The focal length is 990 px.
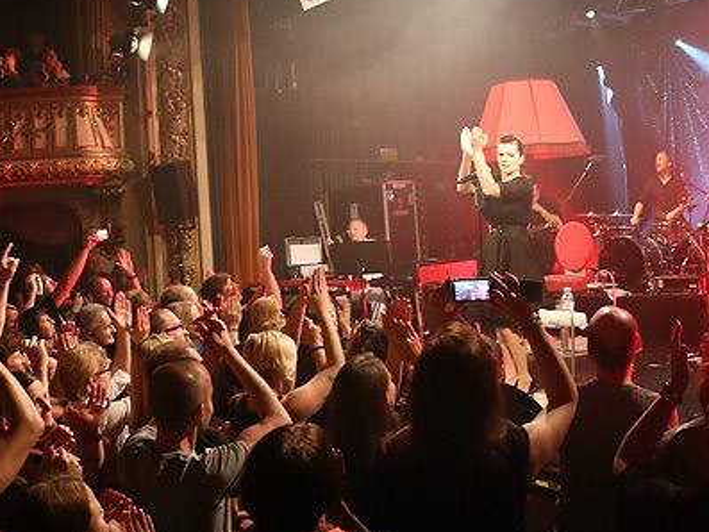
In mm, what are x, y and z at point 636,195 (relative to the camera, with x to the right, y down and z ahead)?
(4038, -1011, 15461)

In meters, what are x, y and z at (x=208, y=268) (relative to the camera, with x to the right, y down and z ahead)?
(-1.89, 0.04, 12.47)

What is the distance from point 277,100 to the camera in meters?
13.6

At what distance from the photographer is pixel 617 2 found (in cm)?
1469

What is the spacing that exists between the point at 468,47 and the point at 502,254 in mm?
7399

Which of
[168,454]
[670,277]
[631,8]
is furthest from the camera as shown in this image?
[631,8]

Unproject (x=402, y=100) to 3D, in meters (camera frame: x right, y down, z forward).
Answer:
(0.63, -2.38, 14.75)

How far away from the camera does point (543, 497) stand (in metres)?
4.65

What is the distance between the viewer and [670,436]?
8.75ft

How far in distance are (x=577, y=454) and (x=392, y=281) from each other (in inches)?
326

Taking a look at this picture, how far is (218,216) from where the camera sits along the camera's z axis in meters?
12.6

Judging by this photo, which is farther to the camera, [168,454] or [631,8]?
[631,8]

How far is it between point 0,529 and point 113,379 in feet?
5.96

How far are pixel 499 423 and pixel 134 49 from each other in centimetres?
1043

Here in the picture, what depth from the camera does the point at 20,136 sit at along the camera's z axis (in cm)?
1198

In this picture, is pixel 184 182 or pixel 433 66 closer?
pixel 184 182

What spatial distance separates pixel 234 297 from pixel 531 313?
3.72m

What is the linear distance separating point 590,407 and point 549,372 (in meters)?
0.39

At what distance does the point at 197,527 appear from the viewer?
2701mm

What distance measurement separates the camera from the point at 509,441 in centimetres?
258

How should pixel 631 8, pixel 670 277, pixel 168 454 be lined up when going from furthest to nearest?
1. pixel 631 8
2. pixel 670 277
3. pixel 168 454

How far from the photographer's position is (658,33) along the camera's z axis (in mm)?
14804
